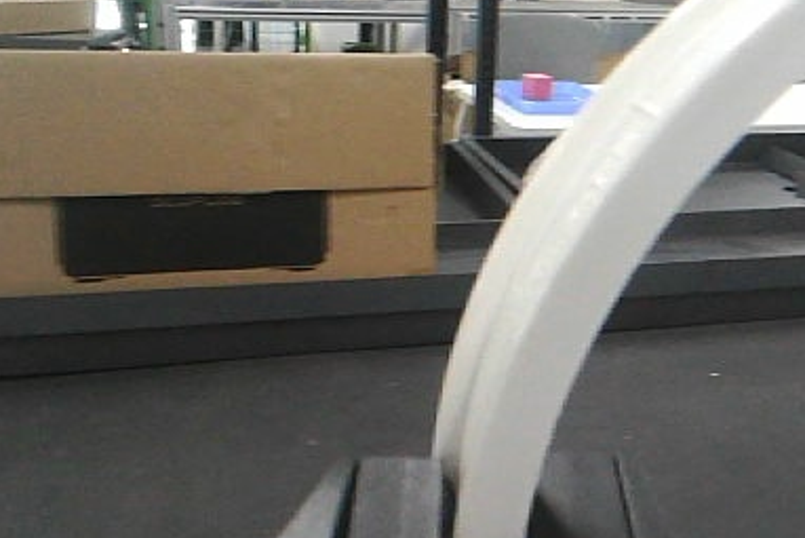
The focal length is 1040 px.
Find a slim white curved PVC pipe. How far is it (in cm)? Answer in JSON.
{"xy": [679, 104], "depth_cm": 9.2}
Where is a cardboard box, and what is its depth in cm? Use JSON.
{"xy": [70, 169], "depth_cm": 92.0}
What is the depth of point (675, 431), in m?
0.909
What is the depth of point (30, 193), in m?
0.915
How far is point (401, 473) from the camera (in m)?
0.103
